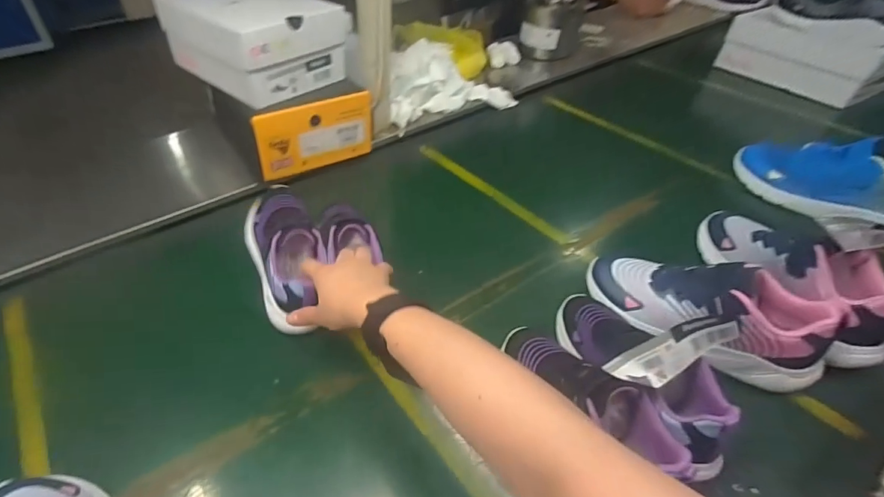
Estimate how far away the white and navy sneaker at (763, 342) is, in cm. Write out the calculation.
Edges: (591, 261), (824, 366)
Actual size parallel to the image plane ≈ 28.9 cm
Apparent size = √((824 − 591)² + (366 − 261)²) = 256 px
Focal length ≈ 440 px
Distance from the camera = focal length × actual size ÷ apparent size = 440 × 28.9 ÷ 256 = 49.7 cm
